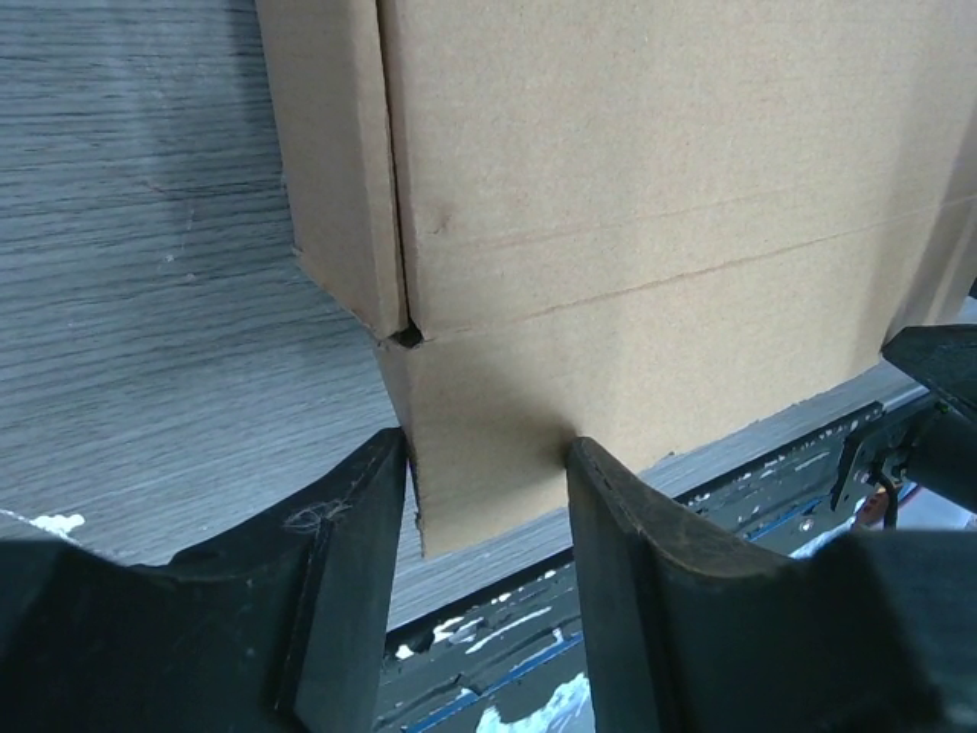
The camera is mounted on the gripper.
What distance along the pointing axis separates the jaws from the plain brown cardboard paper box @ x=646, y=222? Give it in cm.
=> Still 2.3 cm.
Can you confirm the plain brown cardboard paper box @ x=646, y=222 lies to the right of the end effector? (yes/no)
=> Yes.
